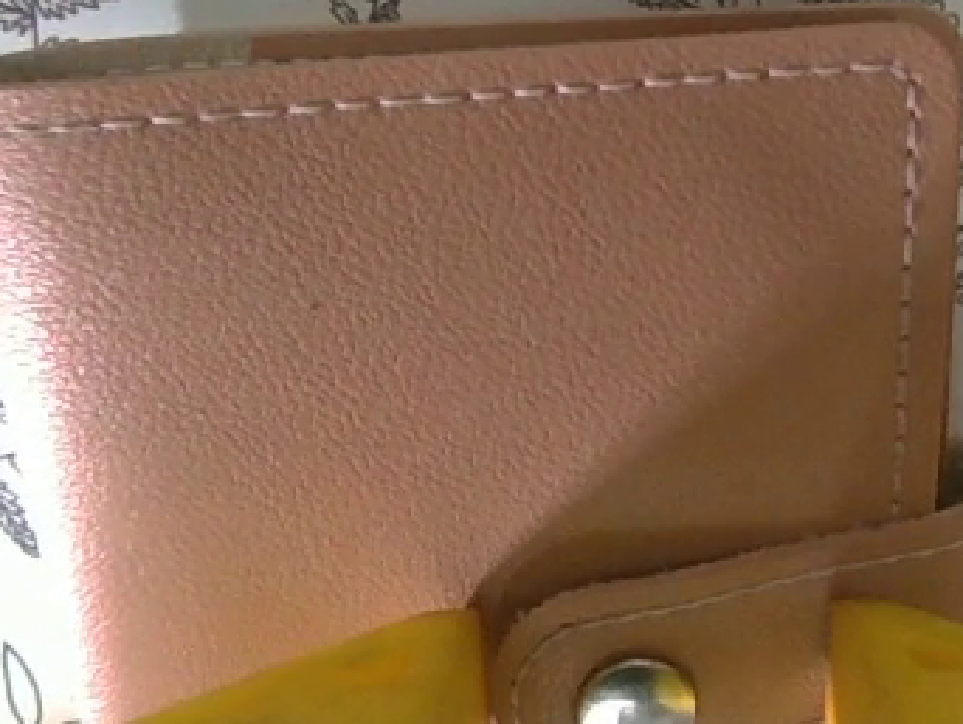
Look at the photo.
Q: If the robot kept only the right half of the image, would the stud still be visible?
A: yes
Q: What sign is the stud's horizontal offset from centre if rightward counts as positive, positive or negative?
A: positive
